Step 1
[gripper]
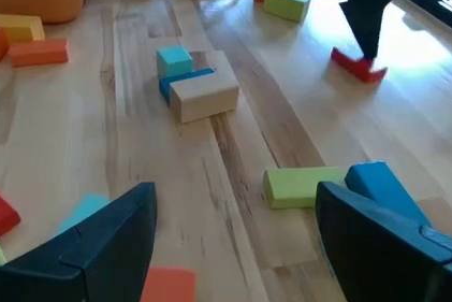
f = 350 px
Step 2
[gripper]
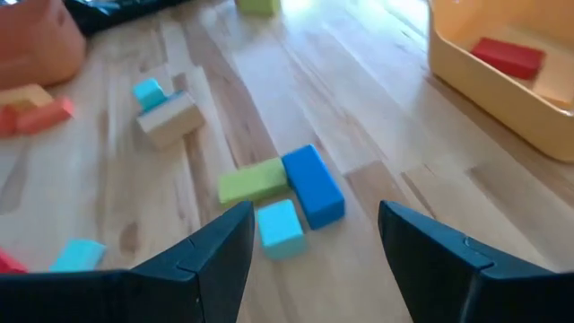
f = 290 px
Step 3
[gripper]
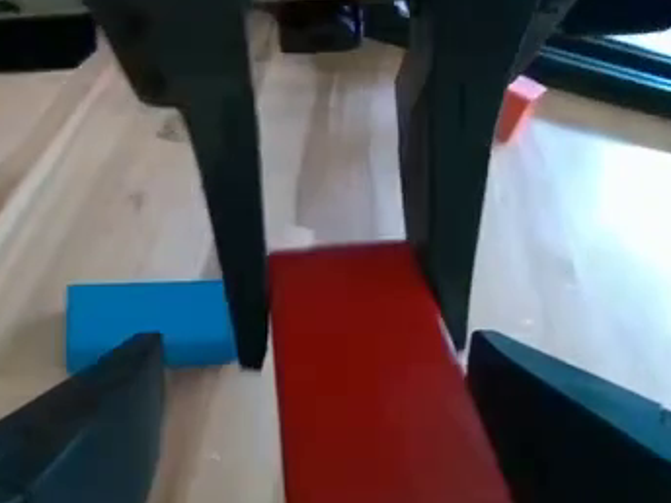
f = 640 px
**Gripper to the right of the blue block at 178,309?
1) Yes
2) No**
1)

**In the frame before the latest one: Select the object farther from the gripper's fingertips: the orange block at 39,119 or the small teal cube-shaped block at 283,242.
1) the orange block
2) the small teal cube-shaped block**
1)

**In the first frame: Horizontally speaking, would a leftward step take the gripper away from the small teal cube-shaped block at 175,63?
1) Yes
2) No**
2)

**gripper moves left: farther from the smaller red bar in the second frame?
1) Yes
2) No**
1)

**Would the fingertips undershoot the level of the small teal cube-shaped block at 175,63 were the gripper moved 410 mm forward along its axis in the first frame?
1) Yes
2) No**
2)

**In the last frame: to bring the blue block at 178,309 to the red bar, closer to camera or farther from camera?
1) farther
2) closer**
2)

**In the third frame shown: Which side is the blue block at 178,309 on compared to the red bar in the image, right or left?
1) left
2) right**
1)

